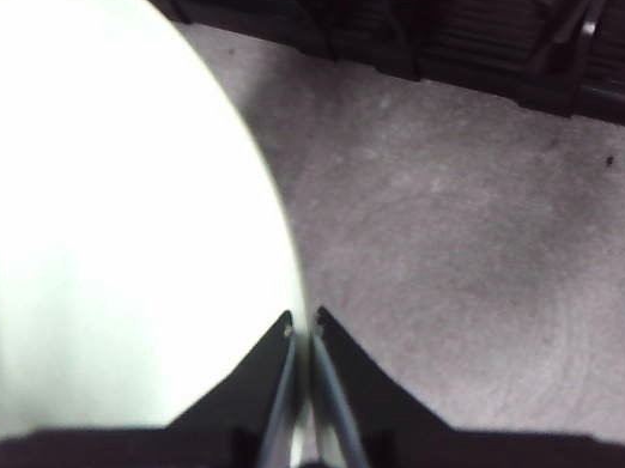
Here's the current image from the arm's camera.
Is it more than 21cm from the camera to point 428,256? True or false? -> True.
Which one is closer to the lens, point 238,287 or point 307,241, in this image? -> Point 238,287.
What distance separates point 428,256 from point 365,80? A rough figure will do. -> 10cm.
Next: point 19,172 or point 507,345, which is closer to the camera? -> Point 19,172.
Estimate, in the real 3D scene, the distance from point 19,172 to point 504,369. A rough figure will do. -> 22cm.
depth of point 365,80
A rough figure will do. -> 30cm.
